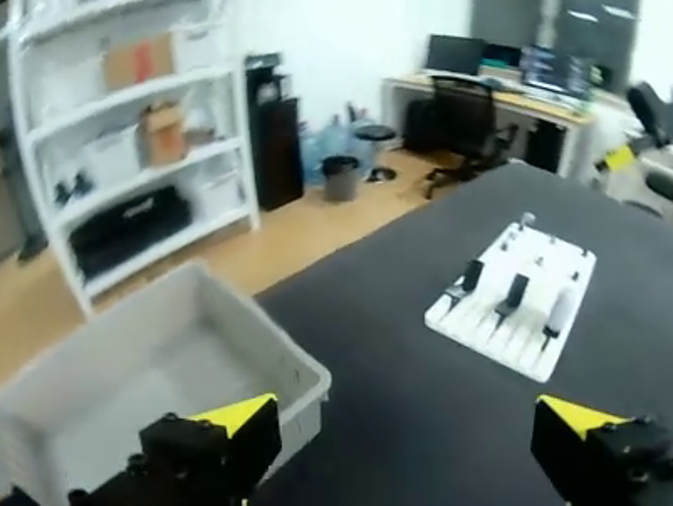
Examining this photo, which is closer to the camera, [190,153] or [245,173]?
[190,153]

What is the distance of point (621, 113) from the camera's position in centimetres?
186.6

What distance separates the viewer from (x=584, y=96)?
1874 mm

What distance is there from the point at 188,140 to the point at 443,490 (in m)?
1.973

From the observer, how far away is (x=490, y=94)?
176.0cm

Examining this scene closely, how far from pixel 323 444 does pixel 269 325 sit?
11.4 centimetres

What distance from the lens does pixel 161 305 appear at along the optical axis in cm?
37.9

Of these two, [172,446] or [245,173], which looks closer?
[172,446]

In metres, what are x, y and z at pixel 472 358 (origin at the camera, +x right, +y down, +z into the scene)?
(0.141, 0.112, 0.340)

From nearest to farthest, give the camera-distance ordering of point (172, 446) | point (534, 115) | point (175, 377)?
point (172, 446) < point (175, 377) < point (534, 115)

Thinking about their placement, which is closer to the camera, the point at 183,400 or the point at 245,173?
the point at 183,400

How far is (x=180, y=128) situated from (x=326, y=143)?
1.191 m

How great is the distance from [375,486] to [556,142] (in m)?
2.452

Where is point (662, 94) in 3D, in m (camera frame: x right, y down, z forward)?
(2.373, -1.295, 1.617)

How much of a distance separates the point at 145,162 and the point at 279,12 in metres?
1.321

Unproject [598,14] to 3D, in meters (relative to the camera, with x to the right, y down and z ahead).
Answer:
(2.005, -2.067, 1.811)

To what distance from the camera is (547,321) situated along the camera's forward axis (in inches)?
12.78

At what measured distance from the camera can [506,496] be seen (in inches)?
8.26

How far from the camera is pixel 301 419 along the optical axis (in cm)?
25.4

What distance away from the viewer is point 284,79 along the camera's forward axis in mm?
2099

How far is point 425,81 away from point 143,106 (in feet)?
6.828

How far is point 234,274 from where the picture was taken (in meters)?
1.783

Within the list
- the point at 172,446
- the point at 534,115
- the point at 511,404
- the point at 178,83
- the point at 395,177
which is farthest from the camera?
the point at 395,177
